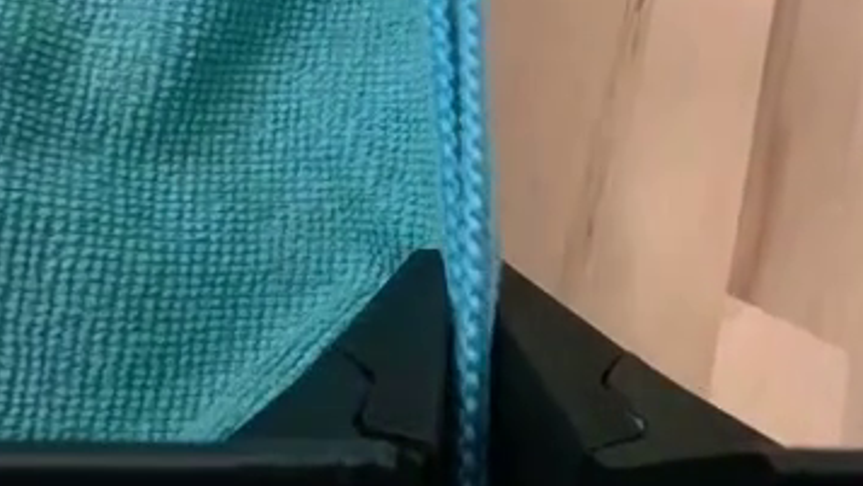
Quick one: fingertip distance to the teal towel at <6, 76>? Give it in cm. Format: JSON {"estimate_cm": 7.1}
